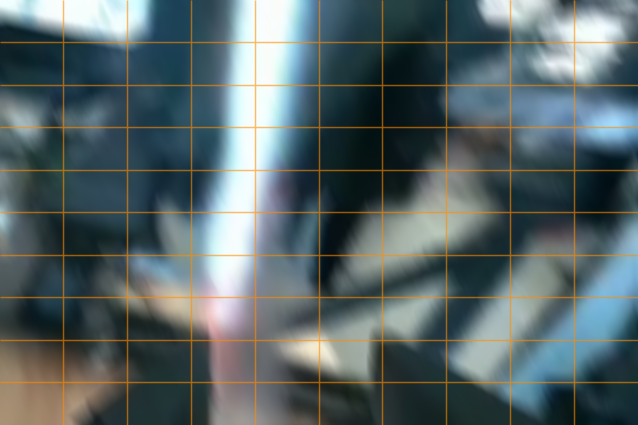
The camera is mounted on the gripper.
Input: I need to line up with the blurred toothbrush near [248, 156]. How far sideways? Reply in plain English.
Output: The left-right offset of the blurred toothbrush near [248, 156] with respect to the end effector is 7 mm left.
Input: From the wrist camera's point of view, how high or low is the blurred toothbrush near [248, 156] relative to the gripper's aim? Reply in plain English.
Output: To line the gripper up with the blurred toothbrush near [248, 156] in its own frame, it must move 36 mm up.
